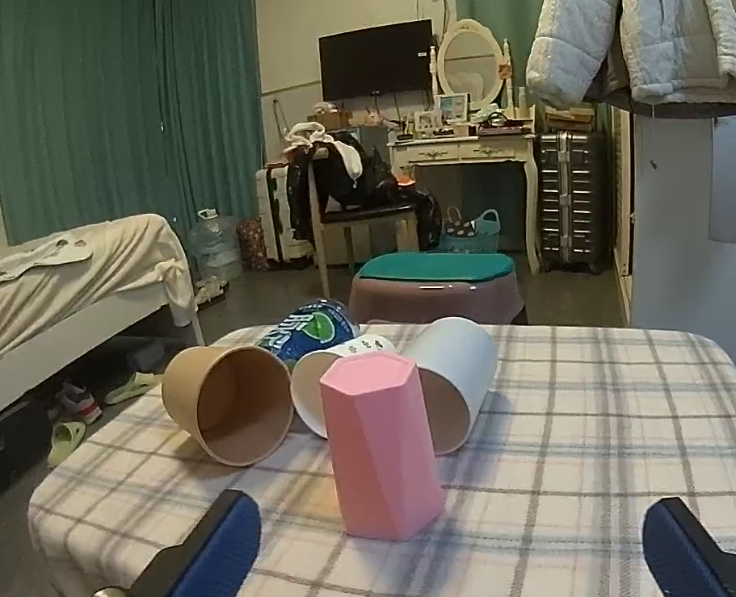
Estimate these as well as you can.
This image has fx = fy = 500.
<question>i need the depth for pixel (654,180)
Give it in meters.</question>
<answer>approximately 1.071 meters</answer>
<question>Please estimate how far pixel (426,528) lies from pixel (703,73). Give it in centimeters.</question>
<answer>approximately 107.1 centimeters</answer>
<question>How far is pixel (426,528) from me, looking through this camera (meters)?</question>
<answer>approximately 0.265 meters</answer>
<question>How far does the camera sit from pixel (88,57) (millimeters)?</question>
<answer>approximately 2821 millimeters</answer>
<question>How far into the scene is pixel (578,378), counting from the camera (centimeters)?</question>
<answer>approximately 39.6 centimeters</answer>
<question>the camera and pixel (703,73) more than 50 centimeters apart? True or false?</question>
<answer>true</answer>
